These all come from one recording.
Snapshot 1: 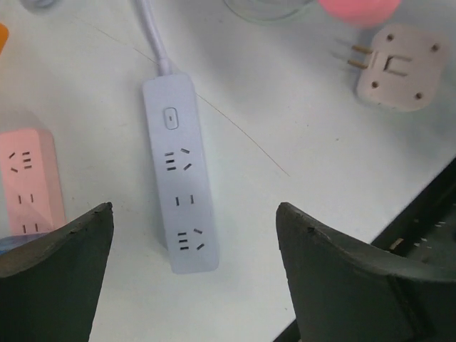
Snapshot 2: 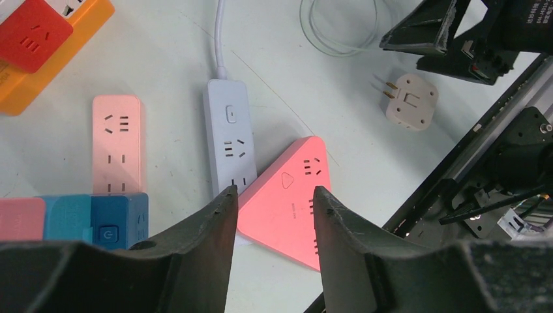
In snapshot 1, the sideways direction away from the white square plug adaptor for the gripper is left.
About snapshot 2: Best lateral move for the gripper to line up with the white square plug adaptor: right.
